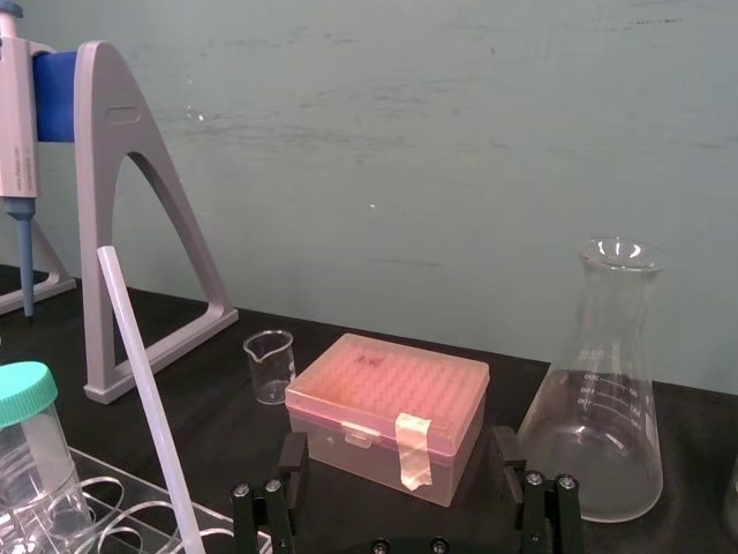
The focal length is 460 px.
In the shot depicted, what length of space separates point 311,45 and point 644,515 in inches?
26.06

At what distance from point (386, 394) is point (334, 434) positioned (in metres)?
0.041

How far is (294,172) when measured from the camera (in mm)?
741

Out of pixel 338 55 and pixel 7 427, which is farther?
pixel 338 55

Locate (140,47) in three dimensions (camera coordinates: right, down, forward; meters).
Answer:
(-0.401, -0.407, 0.773)

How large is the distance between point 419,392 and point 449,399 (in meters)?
0.020

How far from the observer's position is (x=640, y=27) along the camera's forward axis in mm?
490

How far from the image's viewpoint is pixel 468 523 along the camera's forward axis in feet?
0.858

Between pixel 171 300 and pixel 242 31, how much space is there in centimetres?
42.6

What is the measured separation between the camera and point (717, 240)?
535 mm

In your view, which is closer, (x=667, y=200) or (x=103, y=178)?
(x=103, y=178)

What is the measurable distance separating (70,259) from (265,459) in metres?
1.046

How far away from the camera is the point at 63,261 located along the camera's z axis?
1113 mm

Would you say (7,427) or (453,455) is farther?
(453,455)

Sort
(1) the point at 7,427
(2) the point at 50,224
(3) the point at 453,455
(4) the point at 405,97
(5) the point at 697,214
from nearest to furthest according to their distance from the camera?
(1) the point at 7,427, (3) the point at 453,455, (5) the point at 697,214, (4) the point at 405,97, (2) the point at 50,224

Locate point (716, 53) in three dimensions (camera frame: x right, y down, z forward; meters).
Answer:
(0.360, -0.242, 0.473)

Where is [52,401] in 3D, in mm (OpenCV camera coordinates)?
(-143, 52, 201)

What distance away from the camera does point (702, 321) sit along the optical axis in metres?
0.575

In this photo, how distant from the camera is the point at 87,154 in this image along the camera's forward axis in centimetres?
33.8

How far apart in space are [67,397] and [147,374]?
0.308 m

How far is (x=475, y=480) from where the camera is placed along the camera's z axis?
0.289 metres

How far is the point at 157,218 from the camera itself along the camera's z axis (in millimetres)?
912

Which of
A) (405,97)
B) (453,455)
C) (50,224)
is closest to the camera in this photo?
(453,455)
